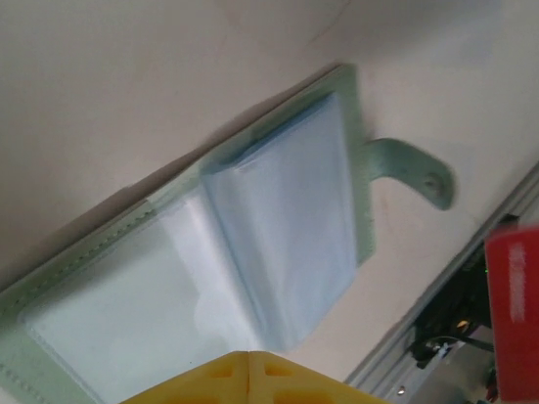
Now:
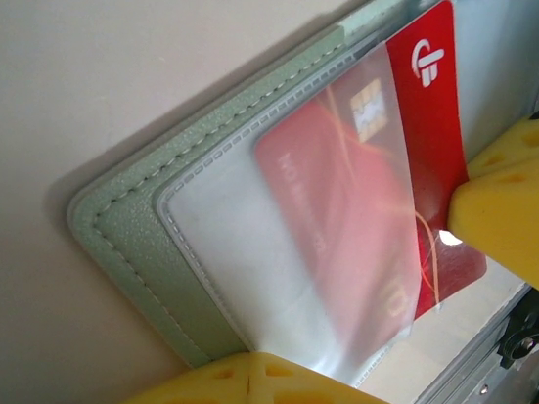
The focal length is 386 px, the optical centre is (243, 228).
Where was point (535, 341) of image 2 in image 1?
[440, 345]
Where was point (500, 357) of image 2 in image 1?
[415, 360]
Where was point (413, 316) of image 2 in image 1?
hidden
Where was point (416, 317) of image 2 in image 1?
hidden
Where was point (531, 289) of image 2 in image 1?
[432, 300]
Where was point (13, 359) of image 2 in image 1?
out of view
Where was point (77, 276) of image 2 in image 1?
out of view
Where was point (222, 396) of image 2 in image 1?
on the gripper
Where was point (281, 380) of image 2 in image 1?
on the gripper
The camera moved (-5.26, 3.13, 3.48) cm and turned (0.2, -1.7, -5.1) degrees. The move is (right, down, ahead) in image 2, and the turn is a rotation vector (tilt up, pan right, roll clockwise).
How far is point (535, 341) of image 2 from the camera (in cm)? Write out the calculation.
Match in image 1: (440, 345)
Lens distortion: small
With the camera's turn undone = (440, 345) rotated by (-0.2, 1.7, 5.1) degrees = (443, 366)
Parallax in x = 443 - 535 = -92 px
Pixels from centre = 443 - 243 = 200 px
Depth = (focal length * move right - pixels from centre * move ahead) / parallax = (386 * (-5.26) - 200 * 3.48) / (-92) = (-2030.36 - 696) / (-92) = -2726.36 / (-92) = 29.6 cm
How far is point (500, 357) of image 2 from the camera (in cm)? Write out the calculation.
Match in image 1: (415, 360)
Lens distortion: small
With the camera's turn undone = (415, 360) rotated by (-0.2, 1.7, 5.1) degrees = (416, 379)
Parallax in x = 416 - 500 = -84 px
Pixels from centre = 416 - 243 = 173 px
Depth = (focal length * move right - pixels from centre * move ahead) / parallax = (386 * (-5.26) - 173 * 3.48) / (-84) = (-2030.36 - 602.04) / (-84) = -2632.4 / (-84) = 31.3 cm
